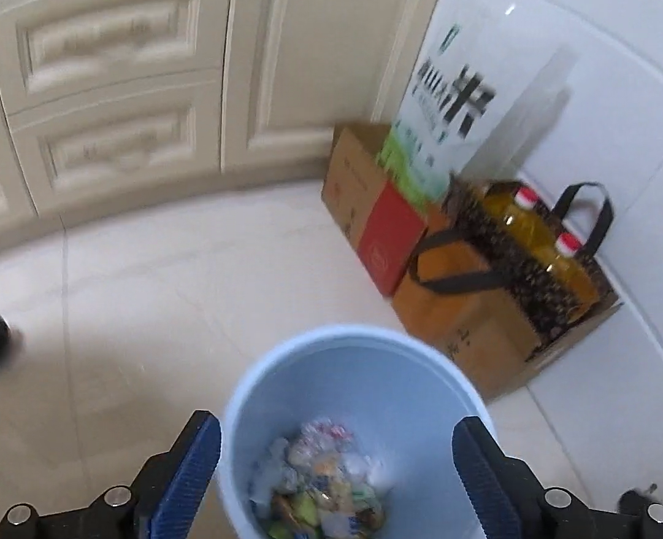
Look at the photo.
Please verify whether the lens is less than 38 cm from point (134, 217).
a. No
b. Yes
Answer: a
So how far away from us is point (389, 7) in this picture?
a. 25.9 cm
b. 56.6 cm
Answer: b
Is it point (81, 105) or point (307, 47) that's closer to the camera?
a. point (307, 47)
b. point (81, 105)
Answer: b
What's the distance from my viewpoint to point (518, 426)?
a. 53.9 cm
b. 21.5 cm
c. 34.1 cm
Answer: a
